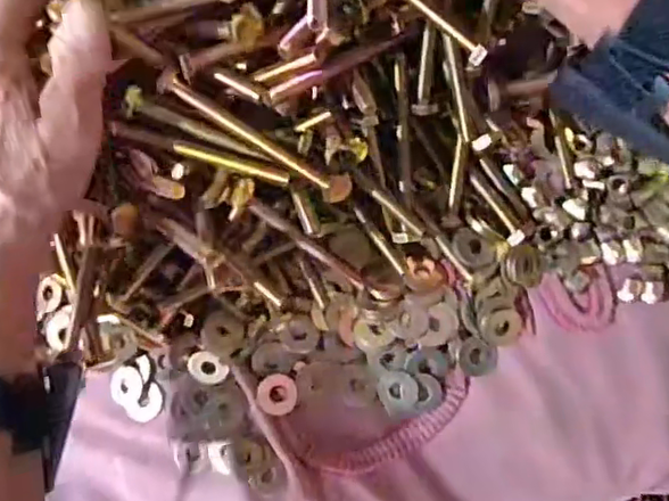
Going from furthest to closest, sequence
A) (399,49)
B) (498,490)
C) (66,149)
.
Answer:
(498,490) → (399,49) → (66,149)

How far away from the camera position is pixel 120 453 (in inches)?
17.03

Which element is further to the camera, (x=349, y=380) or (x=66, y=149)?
(x=349, y=380)

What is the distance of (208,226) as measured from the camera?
37.1 cm

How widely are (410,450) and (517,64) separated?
0.237 metres

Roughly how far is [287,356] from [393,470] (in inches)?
3.74

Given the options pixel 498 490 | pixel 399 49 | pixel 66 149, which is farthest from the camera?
pixel 498 490

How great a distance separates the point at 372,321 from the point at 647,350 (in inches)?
6.37

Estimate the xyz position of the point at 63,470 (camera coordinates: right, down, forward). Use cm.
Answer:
(-17.5, 14.2, 43.4)

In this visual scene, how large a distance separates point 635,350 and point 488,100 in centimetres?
16.9

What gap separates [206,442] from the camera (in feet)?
1.403

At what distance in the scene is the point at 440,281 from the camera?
0.409 m

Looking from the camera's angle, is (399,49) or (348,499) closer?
(399,49)

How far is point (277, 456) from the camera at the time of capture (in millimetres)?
414

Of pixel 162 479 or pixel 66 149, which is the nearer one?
pixel 66 149

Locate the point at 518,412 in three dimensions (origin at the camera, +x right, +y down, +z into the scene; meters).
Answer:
(0.112, 0.099, 0.411)

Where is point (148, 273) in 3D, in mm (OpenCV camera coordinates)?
(-111, 14, 401)

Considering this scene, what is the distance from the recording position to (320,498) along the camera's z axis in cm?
41.3

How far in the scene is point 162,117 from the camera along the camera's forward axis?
0.357m

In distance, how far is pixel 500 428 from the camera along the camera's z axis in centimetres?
41.2

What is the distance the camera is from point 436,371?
405 millimetres

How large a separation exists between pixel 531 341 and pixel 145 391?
24.5 cm

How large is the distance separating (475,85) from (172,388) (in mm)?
263
